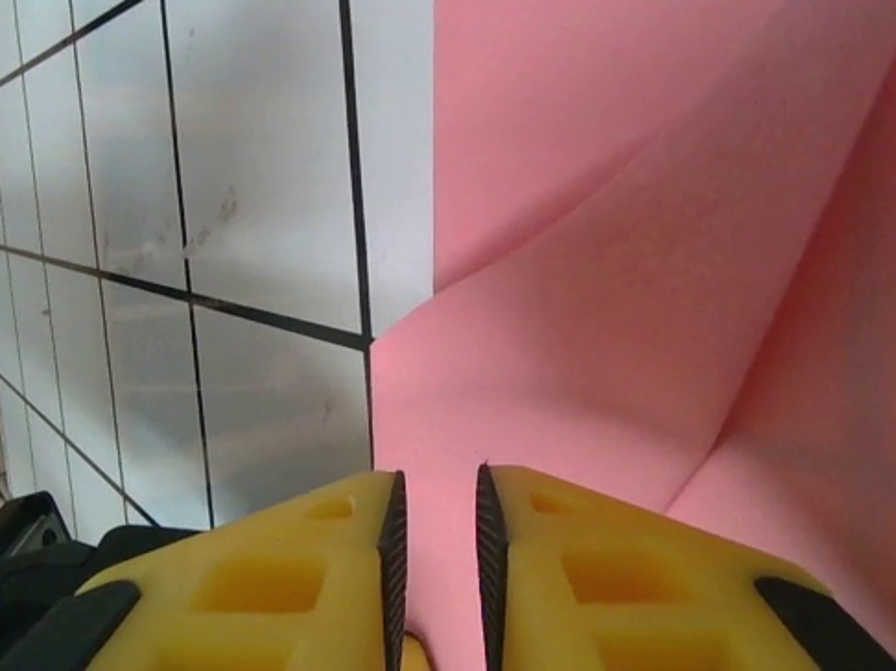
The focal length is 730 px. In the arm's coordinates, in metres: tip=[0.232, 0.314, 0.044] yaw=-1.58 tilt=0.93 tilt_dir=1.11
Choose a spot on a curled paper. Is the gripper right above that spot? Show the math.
Curled paper: pixel (707, 340)
Spot straight below the gripper: (605, 439)
Error right in the picture ≈ 0.017 m
Error up in the picture ≈ 0.019 m
Picture right, in the arm's axes = (cos(yaw), sin(yaw)) = (cos(-1.58), sin(-1.58)) = (-0.009, -1.000)
Picture up, in the arm's axes = (-sin(yaw), cos(yaw)) = (1.000, -0.009)
Move = error right · picture right + error up · picture up = 0.017 · (-0.009, -1.000) + 0.019 · (1.000, -0.009) = (0.019, -0.017) m
Target = tip + move = (0.232, 0.314) + (0.019, -0.017) = (0.251, 0.297) m
Length of the move = √(0.019² + (-0.017)²) = 0.025 m
Lined up (within 0.02 m)? 0.025 ≥ 0.02, so no
